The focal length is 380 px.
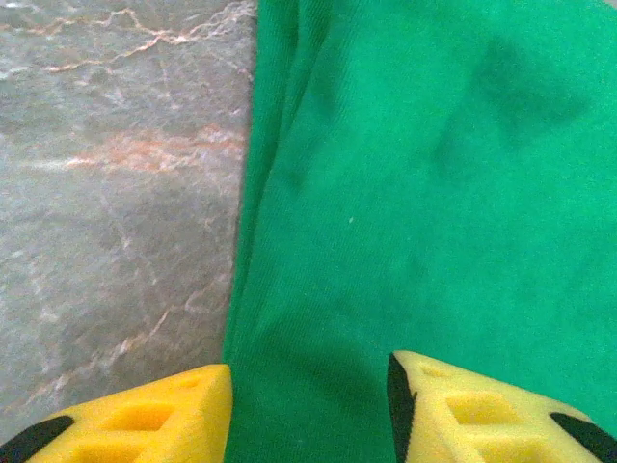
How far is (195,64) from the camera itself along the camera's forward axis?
10.3cm

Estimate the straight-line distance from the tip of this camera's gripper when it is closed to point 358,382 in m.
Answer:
0.026

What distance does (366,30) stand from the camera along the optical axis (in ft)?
0.365

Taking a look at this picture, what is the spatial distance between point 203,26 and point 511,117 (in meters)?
0.106

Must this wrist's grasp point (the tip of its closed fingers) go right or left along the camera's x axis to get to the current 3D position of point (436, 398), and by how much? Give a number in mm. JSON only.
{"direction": "right", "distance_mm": 23}

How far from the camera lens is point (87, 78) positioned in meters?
0.094

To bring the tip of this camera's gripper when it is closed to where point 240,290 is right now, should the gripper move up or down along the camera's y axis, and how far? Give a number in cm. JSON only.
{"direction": "up", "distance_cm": 1.8}

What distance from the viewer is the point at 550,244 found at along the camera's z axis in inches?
5.36

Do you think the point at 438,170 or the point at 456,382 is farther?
the point at 438,170

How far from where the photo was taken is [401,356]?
0.087 meters

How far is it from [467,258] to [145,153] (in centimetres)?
10.4

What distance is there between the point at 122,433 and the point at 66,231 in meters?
0.055

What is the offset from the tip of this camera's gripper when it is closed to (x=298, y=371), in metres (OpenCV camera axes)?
(-0.003, 0.005, 0.014)

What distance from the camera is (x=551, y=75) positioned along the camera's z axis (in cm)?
13.3

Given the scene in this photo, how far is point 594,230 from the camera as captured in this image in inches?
5.53

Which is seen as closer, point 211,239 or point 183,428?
point 183,428

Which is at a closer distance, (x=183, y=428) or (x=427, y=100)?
(x=183, y=428)

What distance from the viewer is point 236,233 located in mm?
107

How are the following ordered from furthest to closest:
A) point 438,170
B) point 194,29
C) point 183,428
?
point 438,170, point 194,29, point 183,428

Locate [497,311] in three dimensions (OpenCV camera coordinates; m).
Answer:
(0.066, 0.027, 0.129)

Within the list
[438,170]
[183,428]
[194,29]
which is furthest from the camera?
[438,170]

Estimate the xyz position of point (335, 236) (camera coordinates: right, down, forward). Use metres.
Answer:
(0.009, 0.001, 0.111)

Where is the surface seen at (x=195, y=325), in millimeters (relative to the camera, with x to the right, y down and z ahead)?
(-30, 25, 103)

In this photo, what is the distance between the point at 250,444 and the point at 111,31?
4.56 inches

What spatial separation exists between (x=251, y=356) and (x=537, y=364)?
4.01 inches

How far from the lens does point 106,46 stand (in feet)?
0.314
